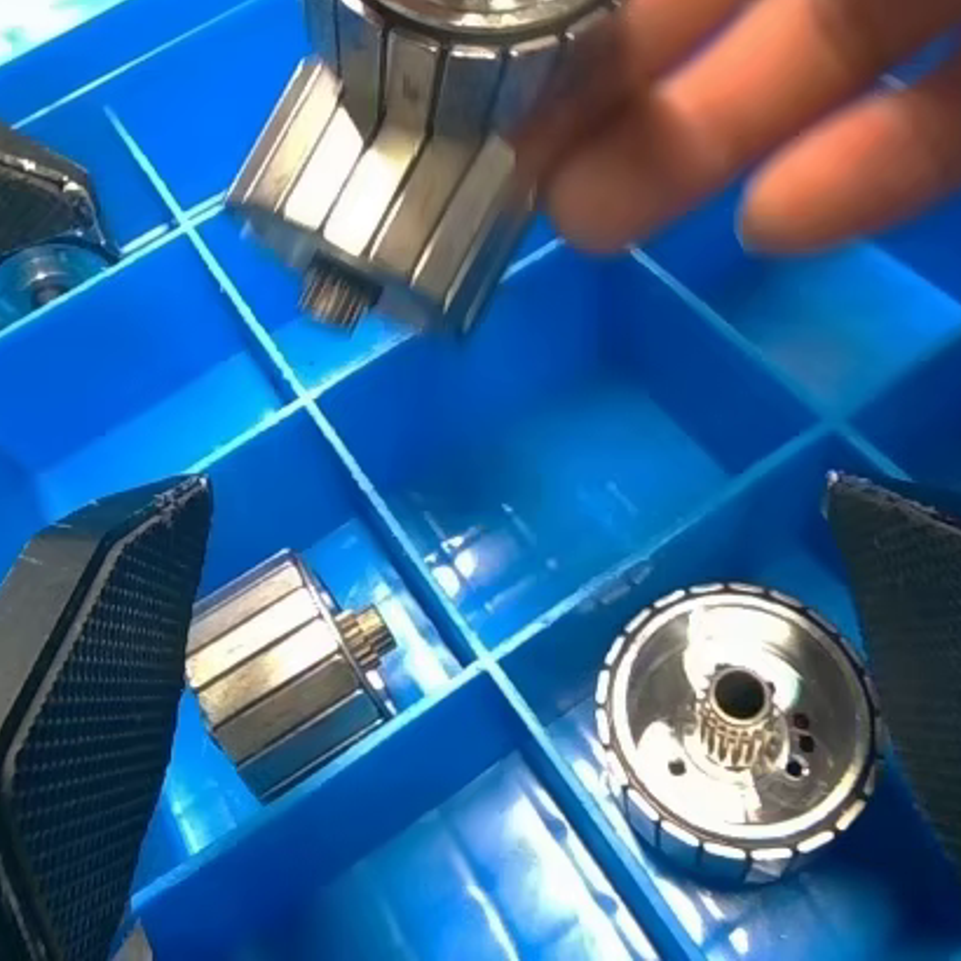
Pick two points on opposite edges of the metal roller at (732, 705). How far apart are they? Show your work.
Physical span ≈ 3.8 cm
Edges: (699, 586), (780, 877)
Span in pixels = sqrt((780 - 699)^2 + (877 - 586)^2) = 302 px
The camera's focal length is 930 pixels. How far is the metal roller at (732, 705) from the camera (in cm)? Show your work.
Depth = focal length * physical span / span in pixels = 930 * 3.8 / 302 = 11.7 cm
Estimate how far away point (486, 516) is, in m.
0.17
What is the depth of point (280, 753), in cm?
12.9
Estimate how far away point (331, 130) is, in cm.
11.6
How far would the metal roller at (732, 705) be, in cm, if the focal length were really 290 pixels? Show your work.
Depth = focal length * physical span / span in pixels = 290 * 3.8 / 302 = 3.6 cm
